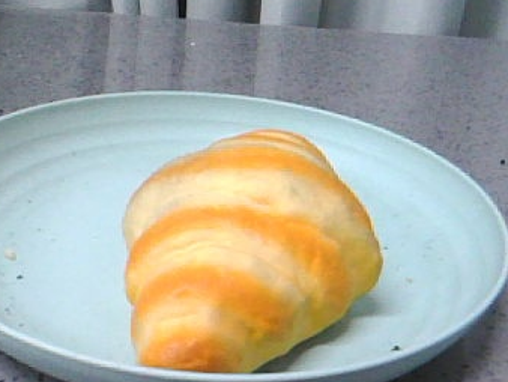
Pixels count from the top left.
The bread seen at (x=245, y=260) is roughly 3 inches across.
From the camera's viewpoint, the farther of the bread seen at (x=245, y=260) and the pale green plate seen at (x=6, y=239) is the pale green plate.
